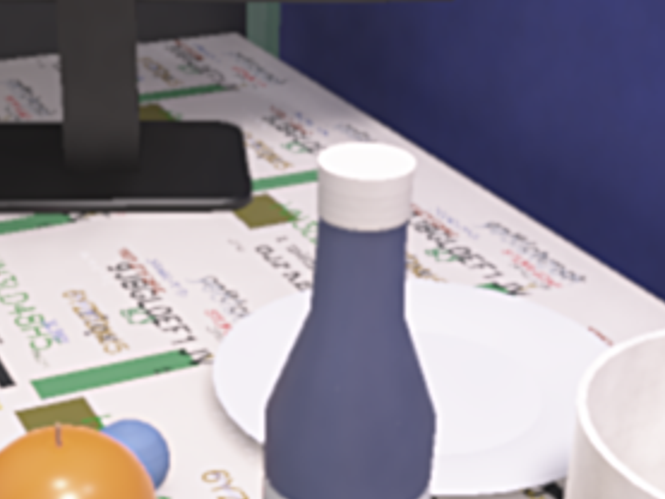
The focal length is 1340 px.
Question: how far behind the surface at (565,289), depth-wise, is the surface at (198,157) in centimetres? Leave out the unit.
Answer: 15.6

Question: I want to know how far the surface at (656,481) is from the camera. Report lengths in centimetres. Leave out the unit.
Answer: 65.3

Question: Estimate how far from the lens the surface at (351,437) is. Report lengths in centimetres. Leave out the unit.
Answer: 43.5

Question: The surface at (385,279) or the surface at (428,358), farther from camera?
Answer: surface at (428,358)

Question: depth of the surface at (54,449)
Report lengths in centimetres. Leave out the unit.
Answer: 54.3

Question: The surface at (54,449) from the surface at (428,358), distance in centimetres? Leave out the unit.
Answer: 28.5

